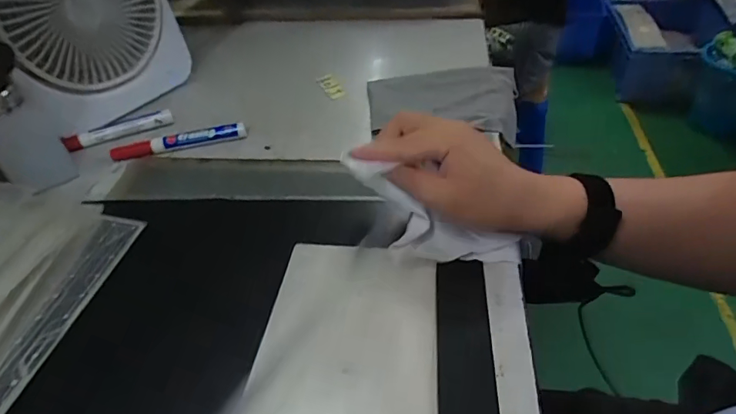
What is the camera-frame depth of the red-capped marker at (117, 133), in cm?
51.9
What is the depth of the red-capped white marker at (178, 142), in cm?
49.7
